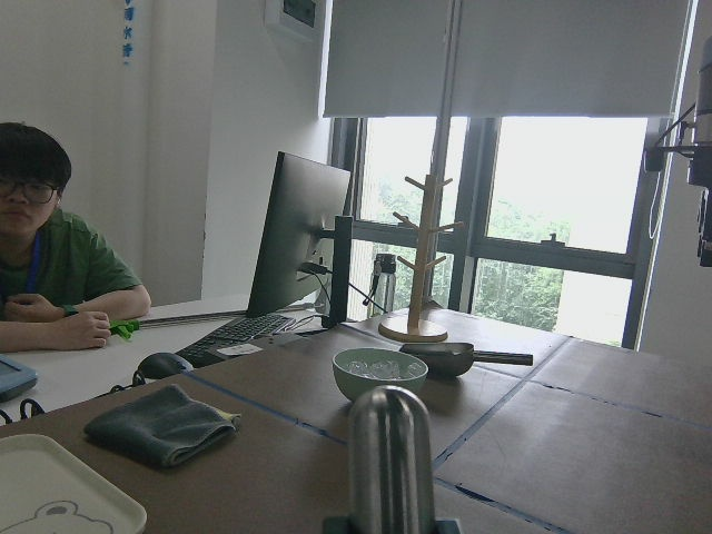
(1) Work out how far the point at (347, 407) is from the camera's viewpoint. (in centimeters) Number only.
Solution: 70.7
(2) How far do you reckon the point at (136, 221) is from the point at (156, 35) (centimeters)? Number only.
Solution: 90.6
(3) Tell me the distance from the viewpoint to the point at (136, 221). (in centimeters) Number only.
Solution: 256.6
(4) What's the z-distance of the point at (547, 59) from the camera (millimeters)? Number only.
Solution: 2394
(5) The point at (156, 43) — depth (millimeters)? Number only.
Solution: 2491
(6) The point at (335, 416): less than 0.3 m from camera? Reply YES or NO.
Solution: NO
